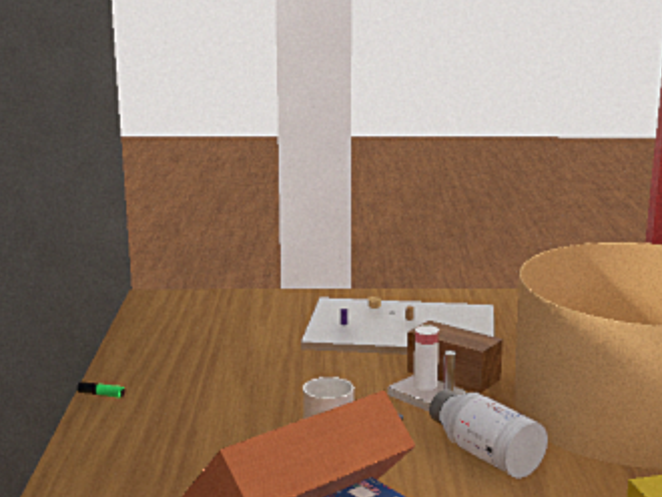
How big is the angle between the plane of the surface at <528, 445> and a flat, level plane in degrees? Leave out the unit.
90
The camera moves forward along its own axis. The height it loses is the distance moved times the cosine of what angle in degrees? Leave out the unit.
72
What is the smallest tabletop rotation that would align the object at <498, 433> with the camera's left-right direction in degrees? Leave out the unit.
54
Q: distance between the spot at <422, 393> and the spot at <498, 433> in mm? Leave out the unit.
148
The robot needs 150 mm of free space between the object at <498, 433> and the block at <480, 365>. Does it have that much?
No.
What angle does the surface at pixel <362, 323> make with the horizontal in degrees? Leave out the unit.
0
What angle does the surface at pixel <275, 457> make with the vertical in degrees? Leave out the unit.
48
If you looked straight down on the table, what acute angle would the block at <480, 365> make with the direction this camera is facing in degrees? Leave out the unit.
53
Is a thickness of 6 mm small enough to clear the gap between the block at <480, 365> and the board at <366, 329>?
Yes.
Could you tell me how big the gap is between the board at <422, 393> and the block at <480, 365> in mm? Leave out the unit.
12
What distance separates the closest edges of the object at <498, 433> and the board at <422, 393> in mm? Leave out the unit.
25
